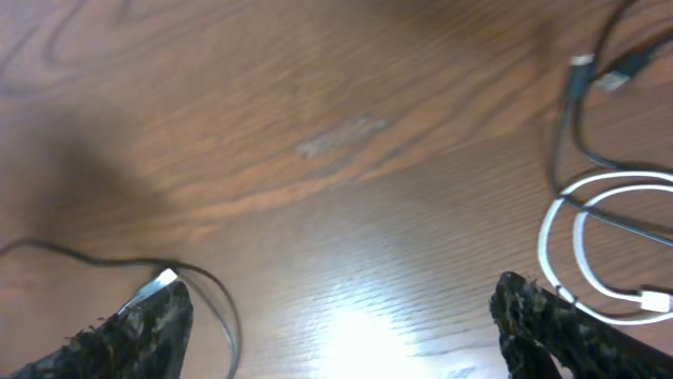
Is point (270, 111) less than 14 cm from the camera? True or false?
false
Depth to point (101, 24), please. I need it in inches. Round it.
It's 14 in away.
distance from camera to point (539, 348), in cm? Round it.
Looks like 7 cm.
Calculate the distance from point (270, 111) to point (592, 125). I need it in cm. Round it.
roughly 27 cm
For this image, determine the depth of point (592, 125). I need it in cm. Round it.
Close to 26 cm.
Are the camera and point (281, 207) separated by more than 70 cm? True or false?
false
